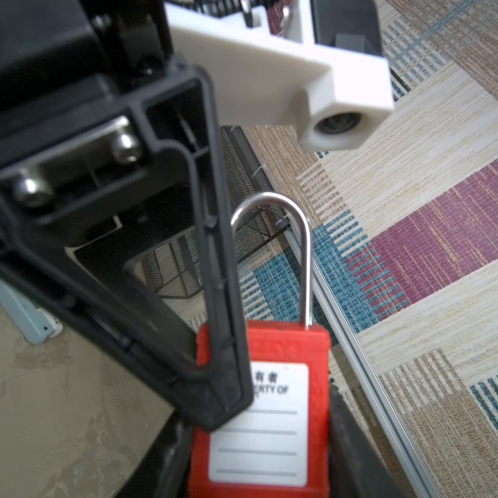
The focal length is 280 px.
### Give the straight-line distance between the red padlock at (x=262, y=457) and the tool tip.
0.8 in.

